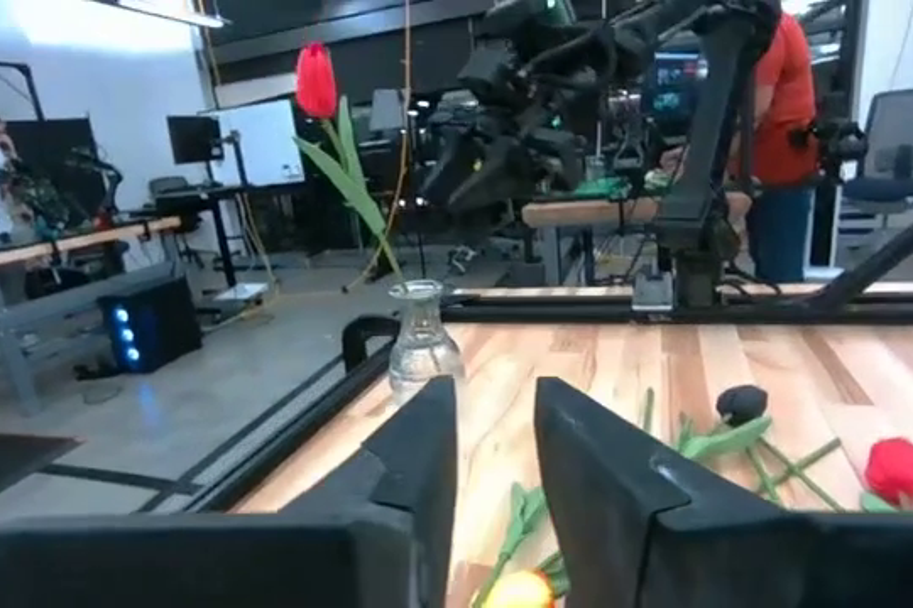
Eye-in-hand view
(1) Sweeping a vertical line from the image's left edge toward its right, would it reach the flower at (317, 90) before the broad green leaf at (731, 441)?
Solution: yes
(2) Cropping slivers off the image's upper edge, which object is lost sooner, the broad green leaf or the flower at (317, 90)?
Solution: the flower
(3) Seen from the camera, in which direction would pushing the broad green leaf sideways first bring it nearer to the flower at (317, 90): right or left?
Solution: left
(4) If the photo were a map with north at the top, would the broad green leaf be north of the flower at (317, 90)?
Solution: no
